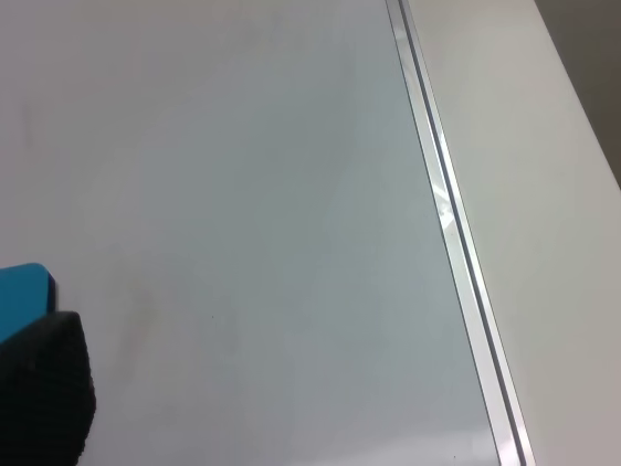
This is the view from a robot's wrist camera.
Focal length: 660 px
Question: Suppose you drive the end effector forward by 77 cm. Would you still come up short of the board seen at (222, 157)? (Y/N)
Answer: N

Question: Suppose you drive the end effector forward by 44 cm. Would you still come up short of the eraser seen at (22, 287)? (Y/N)
Answer: N

Question: Sideways move to line up with the board seen at (222, 157), please.
Answer: 9.5 cm left

Question: what's the side-to-side gap from the fingers to the eraser seen at (22, 287)
Answer: 20.4 cm left

